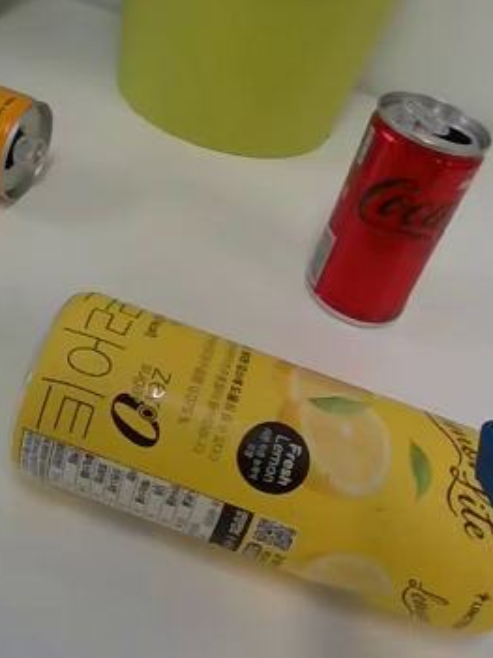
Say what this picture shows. A yellow lemon drink bottle lies on a white surface near a red Coca-Cola can, an orange can on its side and a yellow-green container.
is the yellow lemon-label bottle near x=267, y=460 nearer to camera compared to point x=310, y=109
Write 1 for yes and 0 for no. 1
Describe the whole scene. Several drink containers are on a white surface, with a large yellow lemon-labelled bottle lying on its side in the foreground. Behind it, an opened red Coca-Cola can stands upright on the right, and an opened orange can lies at the left edge. The lower part of a yellow-green container is visible at the top, and a bit of something blue shows at the right edge.
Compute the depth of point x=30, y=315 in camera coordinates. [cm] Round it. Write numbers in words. Thirty-one centimetres
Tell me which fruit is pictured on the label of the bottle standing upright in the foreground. The bottle is lying on its side, not standing, and its label pictures lemons.
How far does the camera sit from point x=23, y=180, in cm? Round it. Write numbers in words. Thirty-seven centimetres
